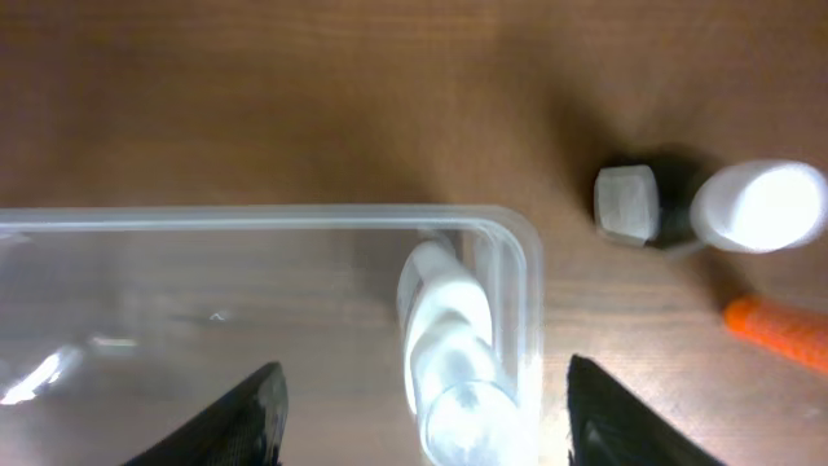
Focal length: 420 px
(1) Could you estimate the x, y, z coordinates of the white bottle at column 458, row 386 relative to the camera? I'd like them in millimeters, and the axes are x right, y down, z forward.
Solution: (14, 44, 120)
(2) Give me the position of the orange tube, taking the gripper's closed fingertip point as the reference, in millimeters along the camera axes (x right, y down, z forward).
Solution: (205, 18, 130)
